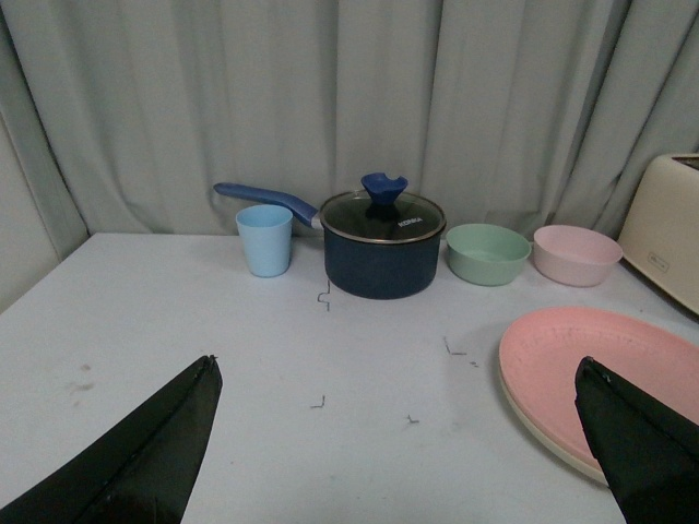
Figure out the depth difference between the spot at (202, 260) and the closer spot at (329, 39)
0.123 metres
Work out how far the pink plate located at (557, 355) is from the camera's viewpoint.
0.467 metres
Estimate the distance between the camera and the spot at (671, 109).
0.575 metres
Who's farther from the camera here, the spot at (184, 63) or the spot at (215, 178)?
The spot at (215, 178)
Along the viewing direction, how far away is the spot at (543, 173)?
0.639 metres
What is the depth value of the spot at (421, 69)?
0.552 metres
